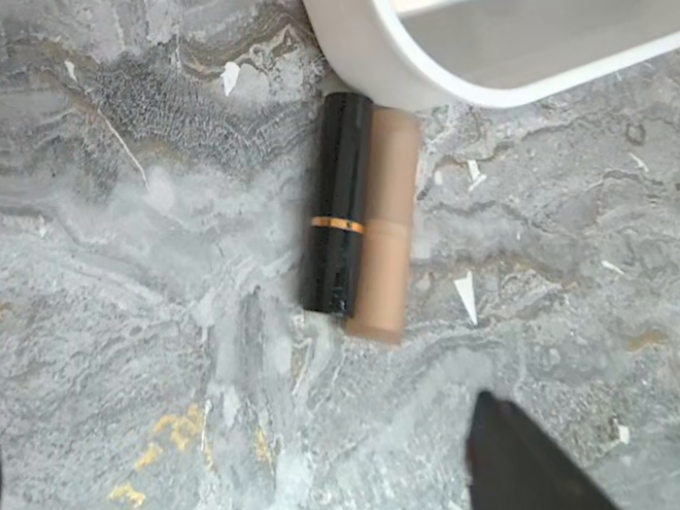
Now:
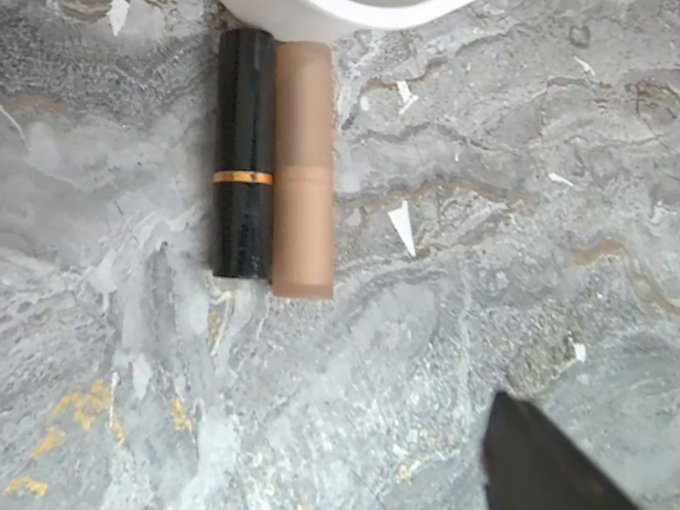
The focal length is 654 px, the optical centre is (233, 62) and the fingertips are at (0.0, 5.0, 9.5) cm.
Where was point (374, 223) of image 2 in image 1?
[441, 289]
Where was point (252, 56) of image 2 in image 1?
[354, 116]
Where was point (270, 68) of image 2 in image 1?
[367, 130]
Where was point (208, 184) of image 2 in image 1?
[301, 235]
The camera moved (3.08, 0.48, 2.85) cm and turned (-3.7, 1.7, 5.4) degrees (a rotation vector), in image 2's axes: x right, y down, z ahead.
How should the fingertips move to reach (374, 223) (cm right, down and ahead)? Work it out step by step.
Match in image 1: (441, 289)
Lens distortion: small
Without the rotation = (441, 289) rotated by (3.7, -1.7, -5.4) degrees = (434, 222)
Shift in x = 434 - 374 = 60 px
Pixels from centre = 434 - 233 = 201 px
Depth = (focal length × move right - pixels from centre × move ahead) / shift = (654 × 3.08 - 201 × 2.85) / 60 = (2014.32 - 572.85) / 60 = 1441.47 / 60 = 24.0 cm
Right of the camera ≈ 5.2 cm
Down from the camera ≈ 5.5 cm
Offset = (right, down, depth) - fingertips = (5.2, 5.5, 24.0) - (0.0, 5.0, 9.5) = (5.2, 0.5, 14.5) cm
Would the fingertips close on that exact spot? no
